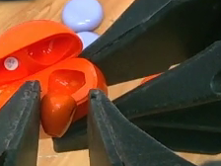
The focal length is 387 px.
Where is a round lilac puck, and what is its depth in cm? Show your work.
Position in the image: (84, 13)
Endpoints: (61, 17), (103, 11)
Span in the image = sqrt((103 - 61)^2 + (17 - 11)^2) = 42 px
Physical span: about 5.1 cm
Depth = focal length * physical span / span in the image = 387 * 5.1 / 42 = 47.0 cm
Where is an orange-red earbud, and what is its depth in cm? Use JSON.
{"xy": [58, 114], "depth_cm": 14.9}
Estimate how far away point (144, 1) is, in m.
0.157
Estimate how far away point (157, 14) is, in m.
0.152
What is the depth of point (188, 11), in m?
0.154
